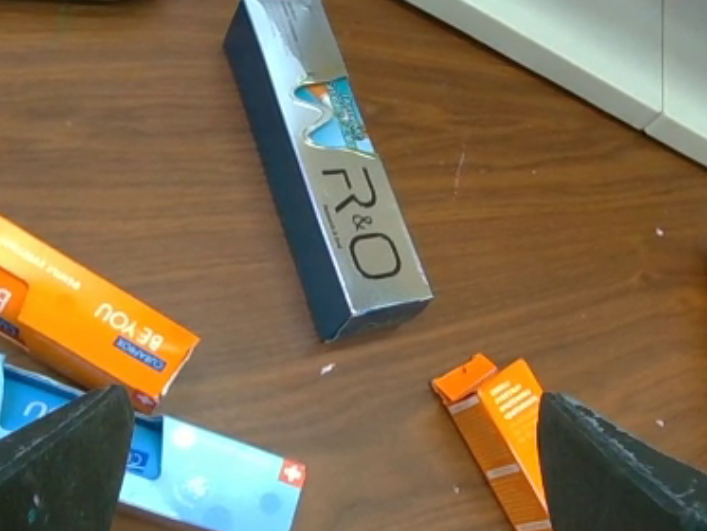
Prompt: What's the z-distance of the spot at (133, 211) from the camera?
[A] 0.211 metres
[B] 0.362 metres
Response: B

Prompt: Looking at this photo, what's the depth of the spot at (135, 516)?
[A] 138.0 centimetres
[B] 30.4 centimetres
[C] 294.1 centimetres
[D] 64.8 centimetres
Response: B

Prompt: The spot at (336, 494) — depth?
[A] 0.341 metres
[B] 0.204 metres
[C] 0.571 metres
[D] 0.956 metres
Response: A

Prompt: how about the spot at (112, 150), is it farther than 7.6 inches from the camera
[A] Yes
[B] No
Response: A

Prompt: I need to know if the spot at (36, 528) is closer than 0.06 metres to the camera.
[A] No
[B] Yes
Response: A

